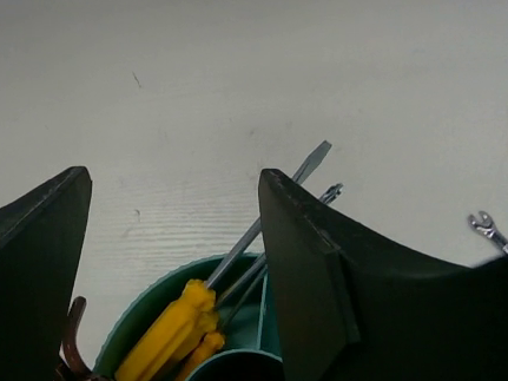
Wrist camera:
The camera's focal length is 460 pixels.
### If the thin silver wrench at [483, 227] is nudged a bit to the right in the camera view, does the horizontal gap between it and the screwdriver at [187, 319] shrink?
No

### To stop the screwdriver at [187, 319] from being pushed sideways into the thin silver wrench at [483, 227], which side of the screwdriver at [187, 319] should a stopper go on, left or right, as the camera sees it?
Right

